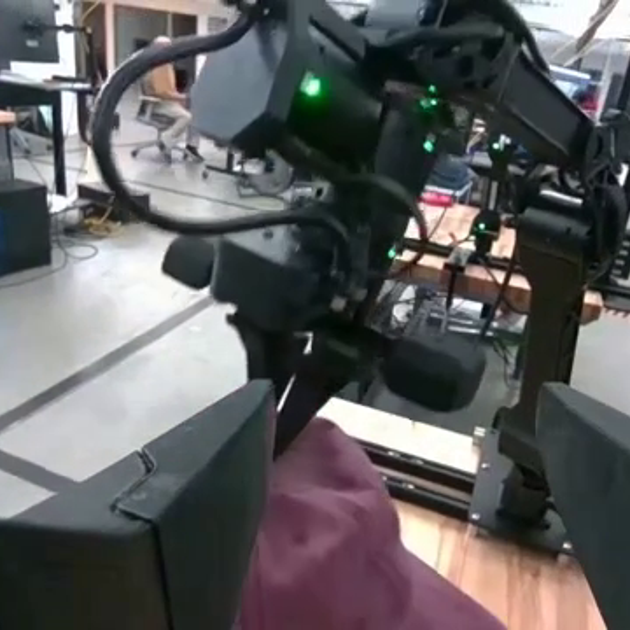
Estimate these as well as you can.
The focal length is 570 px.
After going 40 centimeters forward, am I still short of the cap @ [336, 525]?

Nope

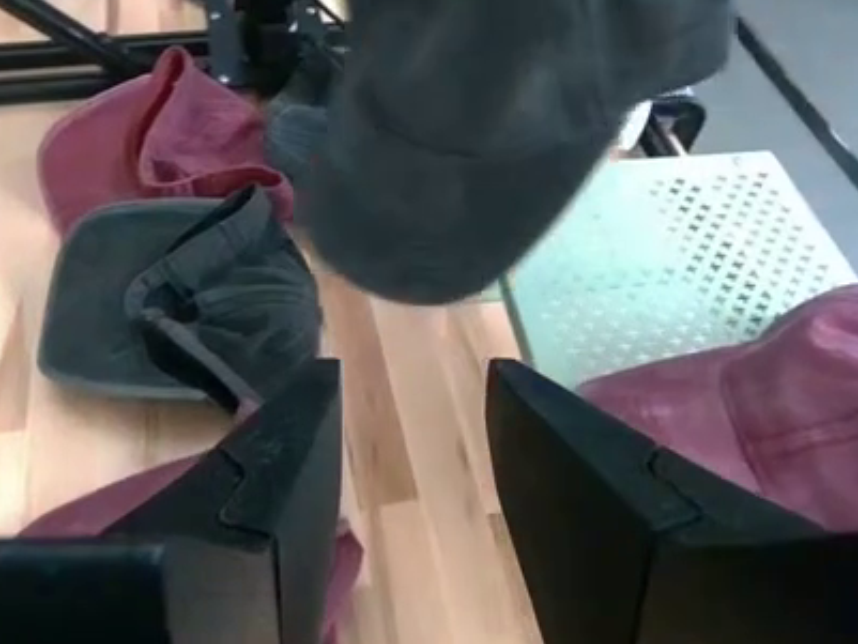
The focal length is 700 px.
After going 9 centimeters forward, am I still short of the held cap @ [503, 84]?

Yep

